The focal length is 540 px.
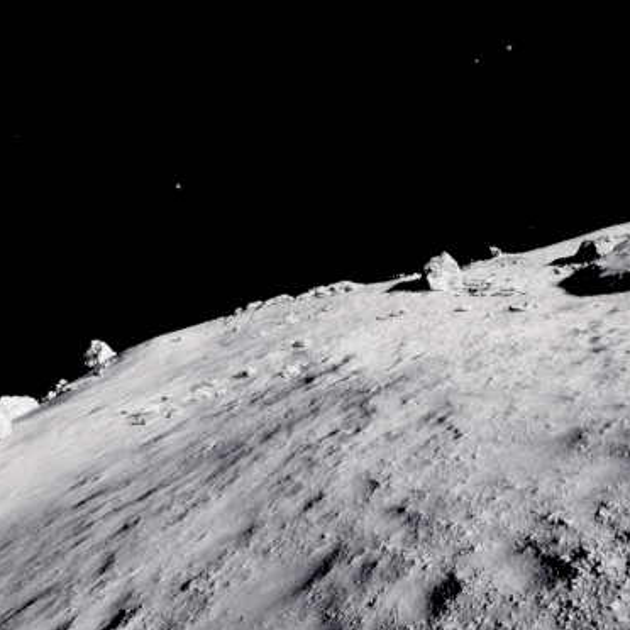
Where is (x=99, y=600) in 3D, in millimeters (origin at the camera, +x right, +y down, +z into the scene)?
(-3279, 4370, 8088)

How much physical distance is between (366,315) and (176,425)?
66.2ft

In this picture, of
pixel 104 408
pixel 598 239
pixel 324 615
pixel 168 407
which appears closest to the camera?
pixel 324 615

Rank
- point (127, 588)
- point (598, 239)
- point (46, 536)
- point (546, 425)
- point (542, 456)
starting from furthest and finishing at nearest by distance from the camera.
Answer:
1. point (598, 239)
2. point (46, 536)
3. point (546, 425)
4. point (127, 588)
5. point (542, 456)

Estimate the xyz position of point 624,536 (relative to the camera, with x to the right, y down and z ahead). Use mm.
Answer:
(2826, 2040, 4830)

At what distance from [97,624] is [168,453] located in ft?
34.5

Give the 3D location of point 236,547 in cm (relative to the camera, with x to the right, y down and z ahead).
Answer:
(-120, 358, 812)

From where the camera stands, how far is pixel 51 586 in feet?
30.8

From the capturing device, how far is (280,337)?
132 ft

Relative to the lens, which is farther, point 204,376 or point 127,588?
point 204,376

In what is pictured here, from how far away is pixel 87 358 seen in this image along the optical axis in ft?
198

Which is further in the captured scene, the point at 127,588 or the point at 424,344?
the point at 424,344

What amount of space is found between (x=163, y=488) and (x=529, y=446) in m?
9.01

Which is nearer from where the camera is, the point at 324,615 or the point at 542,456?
the point at 324,615

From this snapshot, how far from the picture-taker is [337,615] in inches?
207

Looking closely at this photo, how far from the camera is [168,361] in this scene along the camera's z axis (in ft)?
146

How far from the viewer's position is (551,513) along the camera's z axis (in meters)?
5.71

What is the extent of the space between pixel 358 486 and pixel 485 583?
3.96 metres

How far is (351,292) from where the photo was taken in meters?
53.1

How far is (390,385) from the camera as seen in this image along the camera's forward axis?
16.6m

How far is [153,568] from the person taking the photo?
854 cm

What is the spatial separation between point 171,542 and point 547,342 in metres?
13.4

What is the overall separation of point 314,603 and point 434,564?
1350 mm
